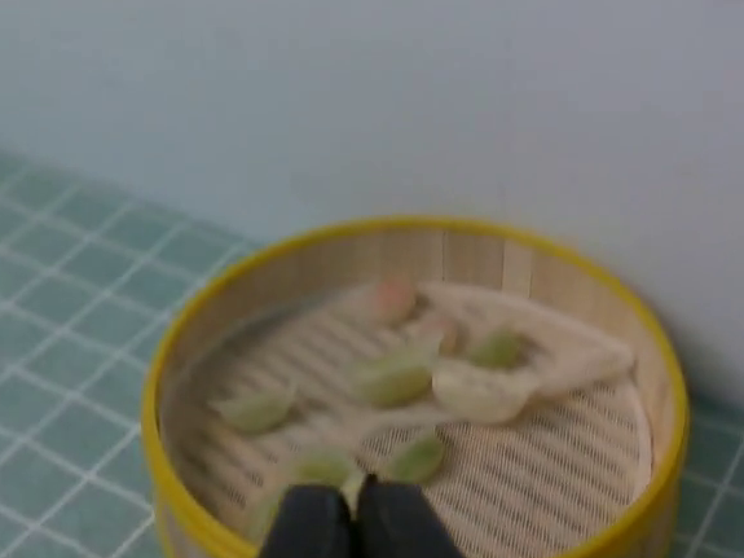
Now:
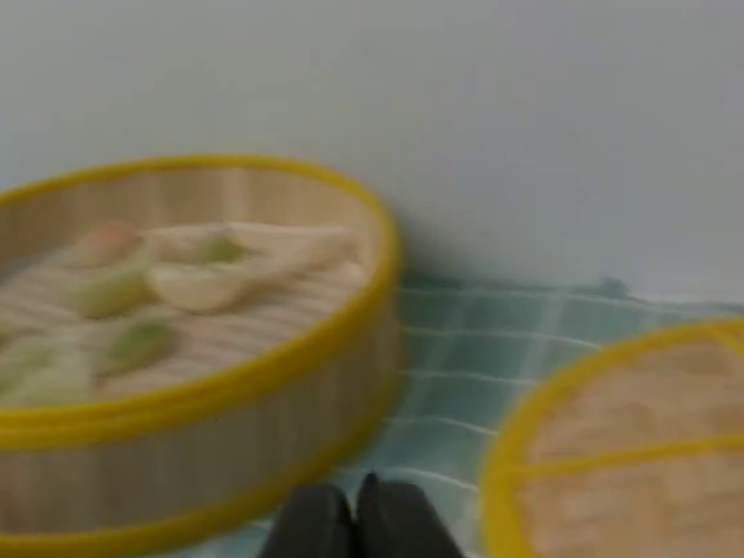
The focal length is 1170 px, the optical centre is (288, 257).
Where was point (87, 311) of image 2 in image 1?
[372, 399]
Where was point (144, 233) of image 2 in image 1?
[425, 288]
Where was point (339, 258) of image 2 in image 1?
[620, 377]
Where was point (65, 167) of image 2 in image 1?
[367, 199]
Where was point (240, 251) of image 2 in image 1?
[520, 347]
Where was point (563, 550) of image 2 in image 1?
out of view
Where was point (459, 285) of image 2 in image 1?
[741, 422]
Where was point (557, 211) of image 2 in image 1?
out of view
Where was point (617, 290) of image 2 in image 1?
out of view
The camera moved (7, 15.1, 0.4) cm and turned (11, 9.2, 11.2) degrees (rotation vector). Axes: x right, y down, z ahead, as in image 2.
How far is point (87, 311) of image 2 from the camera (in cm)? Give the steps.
In image 1: (372, 399)
Lens distortion: small
With the camera's turn undone = (372, 399) rotated by (-11, -9.2, -11.2) degrees = (234, 633)
Parallax in y = 633 - 311 = 322 px
Pixels from centre = 633 - 257 = 376 px
Depth = (focal length * move down - pixels from centre * move ahead) / parallax = (1170 * 15.1 - 376 * 0.4) / 322 = (17667 - 150.4) / 322 = 17516.6 / 322 = 54.4 cm
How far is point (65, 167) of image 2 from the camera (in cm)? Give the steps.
In image 1: (367, 199)
Lens distortion: small
With the camera's turn undone = (367, 199) rotated by (-11, -9.2, -11.2) degrees = (188, 428)
Parallax in y = 428 - 167 = 261 px
Pixels from centre = 428 - 257 = 171 px
Depth = (focal length * move down - pixels from centre * move ahead) / parallax = (1170 * 15.1 - 171 * 0.4) / 261 = (17667 - 68.4) / 261 = 17598.6 / 261 = 67.4 cm
